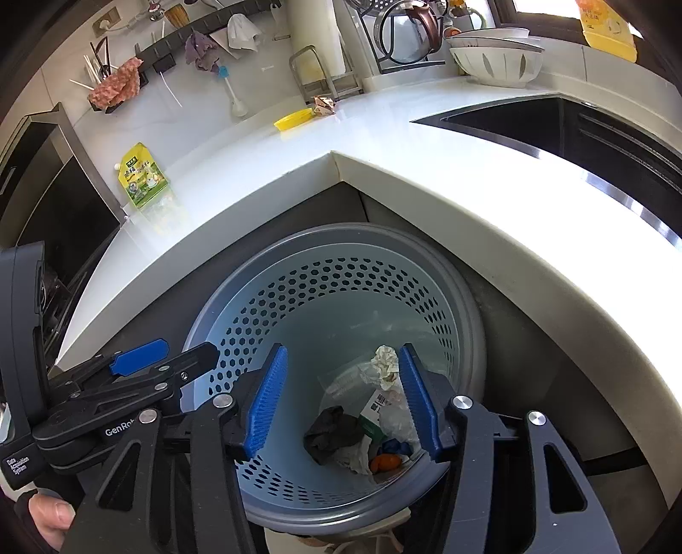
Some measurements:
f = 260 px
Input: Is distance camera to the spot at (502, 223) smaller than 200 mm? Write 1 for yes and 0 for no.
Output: 1
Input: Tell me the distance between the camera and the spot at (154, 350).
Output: about 178 mm
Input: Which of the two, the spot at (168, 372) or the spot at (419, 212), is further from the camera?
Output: the spot at (419, 212)
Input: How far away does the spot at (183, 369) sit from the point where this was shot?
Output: about 126 mm
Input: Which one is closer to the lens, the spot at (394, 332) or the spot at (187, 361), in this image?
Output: the spot at (187, 361)
